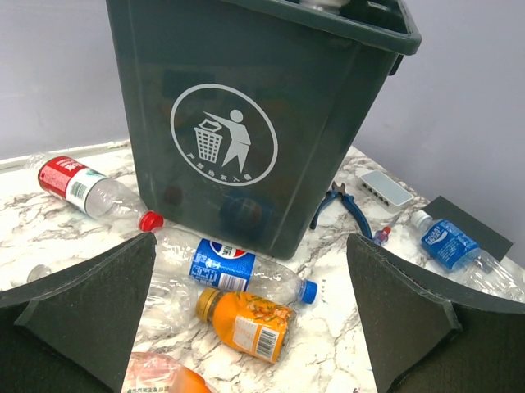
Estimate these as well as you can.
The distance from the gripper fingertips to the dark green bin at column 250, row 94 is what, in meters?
Roughly 0.214 meters.
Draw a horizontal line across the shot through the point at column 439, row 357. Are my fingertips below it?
No.
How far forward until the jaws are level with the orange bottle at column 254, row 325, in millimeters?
Roughly 39 millimeters.
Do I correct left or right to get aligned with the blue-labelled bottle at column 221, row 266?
Left.
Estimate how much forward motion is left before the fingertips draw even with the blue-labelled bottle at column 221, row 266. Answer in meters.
Roughly 0.118 meters.
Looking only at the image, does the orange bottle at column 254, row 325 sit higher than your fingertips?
No.
